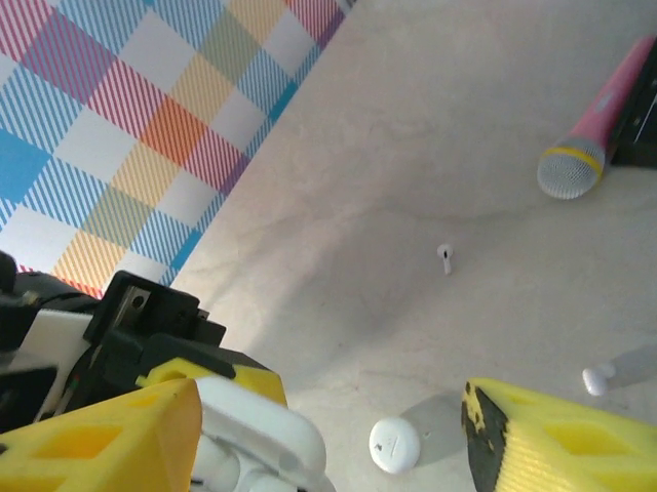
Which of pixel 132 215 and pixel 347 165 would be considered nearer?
pixel 347 165

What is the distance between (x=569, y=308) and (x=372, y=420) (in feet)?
0.710

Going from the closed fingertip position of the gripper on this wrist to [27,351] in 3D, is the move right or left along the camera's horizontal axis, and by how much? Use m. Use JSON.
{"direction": "left", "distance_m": 0.118}

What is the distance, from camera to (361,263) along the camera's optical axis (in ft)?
1.637

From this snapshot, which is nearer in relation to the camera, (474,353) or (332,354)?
(474,353)

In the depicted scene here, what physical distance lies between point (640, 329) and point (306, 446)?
32.3 centimetres

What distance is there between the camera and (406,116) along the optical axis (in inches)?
21.79

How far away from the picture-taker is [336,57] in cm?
70.5

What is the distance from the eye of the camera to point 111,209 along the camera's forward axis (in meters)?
0.669

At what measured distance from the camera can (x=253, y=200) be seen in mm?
681

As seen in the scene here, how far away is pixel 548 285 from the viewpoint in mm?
367

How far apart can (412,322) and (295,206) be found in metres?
0.269

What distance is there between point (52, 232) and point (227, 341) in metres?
0.329

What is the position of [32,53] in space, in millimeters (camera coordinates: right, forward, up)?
(-386, 530, 257)

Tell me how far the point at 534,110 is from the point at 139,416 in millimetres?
493

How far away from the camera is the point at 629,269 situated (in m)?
0.335

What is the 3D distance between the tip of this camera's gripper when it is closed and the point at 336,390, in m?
0.379

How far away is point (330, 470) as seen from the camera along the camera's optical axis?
1.369 ft

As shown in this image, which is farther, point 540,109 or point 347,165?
point 347,165

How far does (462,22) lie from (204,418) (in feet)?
2.018

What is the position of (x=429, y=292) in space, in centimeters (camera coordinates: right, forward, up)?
(11.3, 43.2, -4.9)

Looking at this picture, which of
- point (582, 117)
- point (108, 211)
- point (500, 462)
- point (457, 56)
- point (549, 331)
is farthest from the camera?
point (108, 211)

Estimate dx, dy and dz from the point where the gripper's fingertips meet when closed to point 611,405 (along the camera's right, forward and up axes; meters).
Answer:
(0.220, 0.215, -0.087)

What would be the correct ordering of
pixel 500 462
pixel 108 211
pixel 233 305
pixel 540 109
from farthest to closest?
pixel 108 211
pixel 233 305
pixel 540 109
pixel 500 462

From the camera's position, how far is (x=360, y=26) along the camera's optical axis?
700mm

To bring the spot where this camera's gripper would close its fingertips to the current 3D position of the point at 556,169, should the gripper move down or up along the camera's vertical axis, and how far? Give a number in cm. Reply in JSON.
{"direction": "up", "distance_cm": 10.6}

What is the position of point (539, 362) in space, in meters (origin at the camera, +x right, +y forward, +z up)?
(0.187, 0.347, -0.100)
